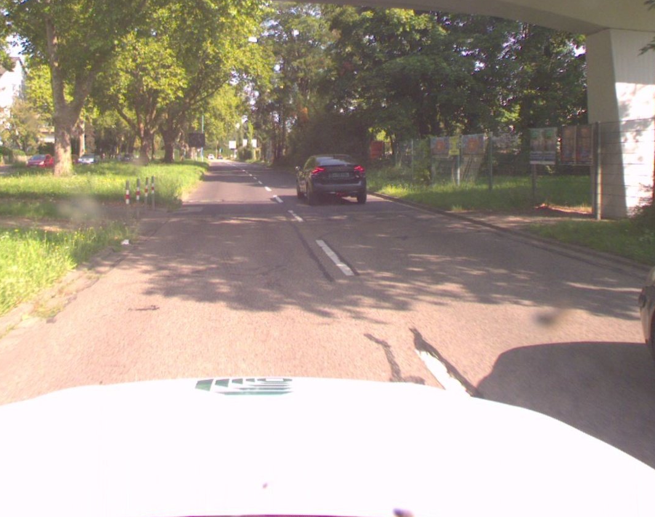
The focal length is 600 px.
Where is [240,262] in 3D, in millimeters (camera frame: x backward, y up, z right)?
(-8435, -52, -1255)

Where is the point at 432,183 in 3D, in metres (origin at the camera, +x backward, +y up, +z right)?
(-22.77, 2.82, 3.74)

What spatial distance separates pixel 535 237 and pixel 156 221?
8.03m

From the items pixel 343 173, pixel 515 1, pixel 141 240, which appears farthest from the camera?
pixel 343 173

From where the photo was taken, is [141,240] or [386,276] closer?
[386,276]

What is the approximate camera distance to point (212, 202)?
1966cm

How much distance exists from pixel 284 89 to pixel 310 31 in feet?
23.8

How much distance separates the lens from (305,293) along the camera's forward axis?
21.9 ft

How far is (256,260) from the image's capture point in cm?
869

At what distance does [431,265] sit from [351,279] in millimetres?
1355

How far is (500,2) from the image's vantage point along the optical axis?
1196 centimetres

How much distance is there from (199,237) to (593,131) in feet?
28.3

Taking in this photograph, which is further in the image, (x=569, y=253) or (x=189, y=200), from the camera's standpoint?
(x=189, y=200)

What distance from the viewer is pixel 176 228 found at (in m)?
12.5

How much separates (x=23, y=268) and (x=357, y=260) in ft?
14.5

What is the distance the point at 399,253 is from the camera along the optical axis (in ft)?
30.2

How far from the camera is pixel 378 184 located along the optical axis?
74.1 feet

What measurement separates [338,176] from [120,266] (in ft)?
33.0

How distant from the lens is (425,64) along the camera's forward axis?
25570mm

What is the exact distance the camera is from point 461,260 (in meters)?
8.82

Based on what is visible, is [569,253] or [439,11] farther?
[439,11]

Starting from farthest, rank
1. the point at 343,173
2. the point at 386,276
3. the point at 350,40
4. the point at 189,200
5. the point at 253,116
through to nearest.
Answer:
the point at 253,116
the point at 350,40
the point at 189,200
the point at 343,173
the point at 386,276

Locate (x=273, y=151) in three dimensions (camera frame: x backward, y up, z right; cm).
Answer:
(-6747, 1210, -636)
